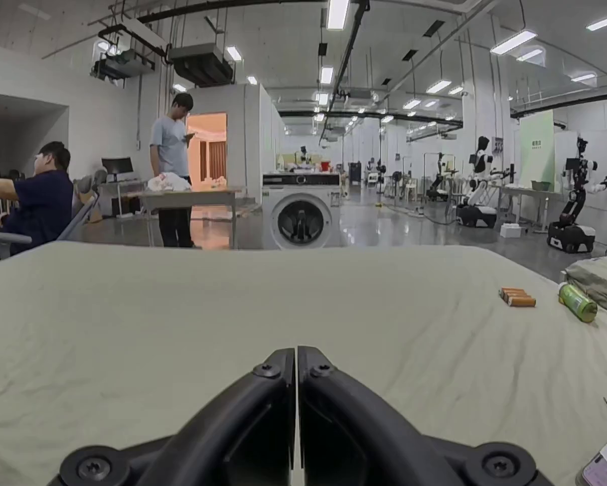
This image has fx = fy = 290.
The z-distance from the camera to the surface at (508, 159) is 5726 millimetres.
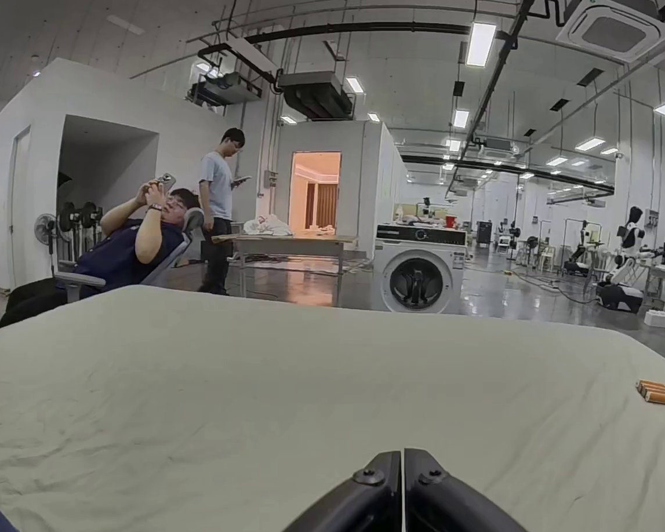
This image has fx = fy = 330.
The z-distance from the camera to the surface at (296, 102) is 6097 millimetres.
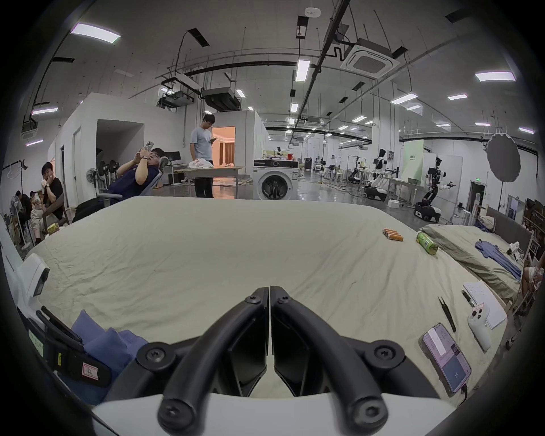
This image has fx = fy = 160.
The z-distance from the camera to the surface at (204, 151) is 2482 millimetres.
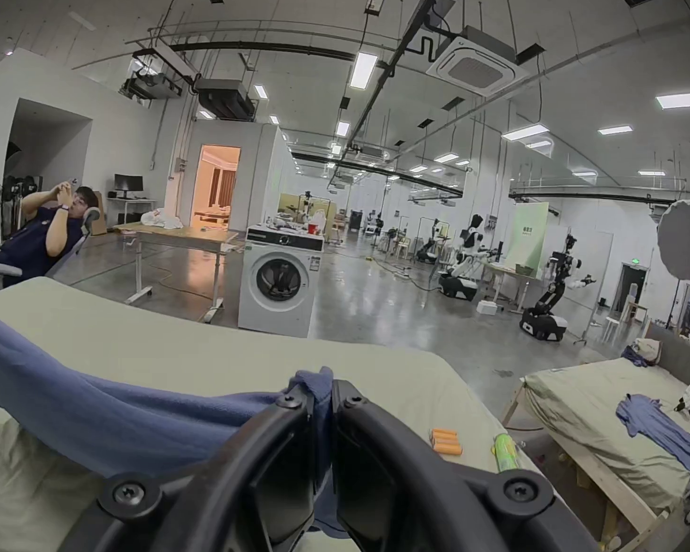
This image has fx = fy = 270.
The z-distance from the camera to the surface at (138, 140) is 4558 millimetres.
